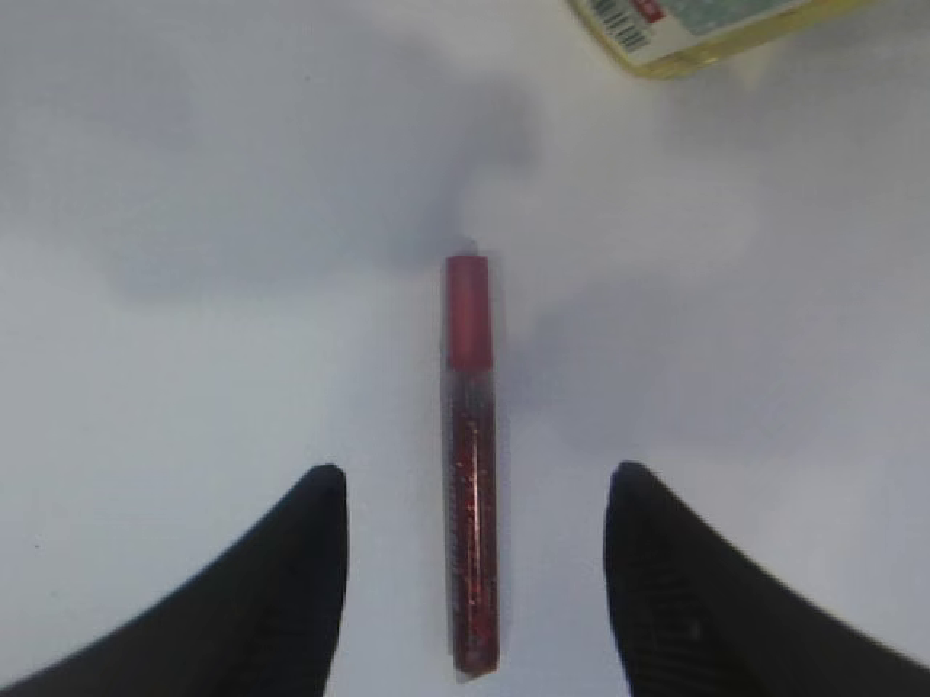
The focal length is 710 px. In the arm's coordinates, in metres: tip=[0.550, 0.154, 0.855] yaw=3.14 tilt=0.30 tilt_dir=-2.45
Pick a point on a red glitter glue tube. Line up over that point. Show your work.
Red glitter glue tube: at (468, 465)
Where the gripper would land: (401, 379)
Gap right in the image ≈ 0.017 m
Gap up in the image ≈ -0.022 m
Image right, in the arm's axes = (cos(yaw), sin(yaw)) = (cos(3.14), sin(3.14)) = (-1.000, 0.002)
Image up, in the arm's axes = (-sin(yaw), cos(yaw)) = (-0.002, -1.000)
Move = gap right * image right + gap up * image up = 0.017 * (-1.000, 0.002) + (-0.022) * (-0.002, -1.000) = (-0.017, 0.022) m
Target = tip + move = (0.550, 0.154) + (-0.017, 0.022) = (0.533, 0.176) m
Distance to move = sqrt((-0.017)^2 + 0.022^2) = 0.028 m
Lined up already (within 0.02 m)? 0.028 >= 0.02, so no
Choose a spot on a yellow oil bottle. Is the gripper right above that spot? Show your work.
Yellow oil bottle: at (698, 22)
Where the gripper would land: (401, 379)
Gap right in the image ≈ 0.071 m
Gap up in the image ≈ 0.095 m
Image right, in the arm's axes = (cos(yaw), sin(yaw)) = (cos(3.14), sin(3.14)) = (-1.000, 0.002)
Image up, in the arm's axes = (-sin(yaw), cos(yaw)) = (-0.002, -1.000)
Move = gap right * image right + gap up * image up = 0.071 * (-1.000, 0.002) + 0.095 * (-0.002, -1.000) = (-0.071, -0.095) m
Target = tip + move = (0.550, 0.154) + (-0.071, -0.095) = (0.479, 0.059) m
Distance to move = sqrt((-0.071)^2 + (-0.095)^2) = 0.119 m
Lined up (within 0.02 m)? 0.119 >= 0.02, so no
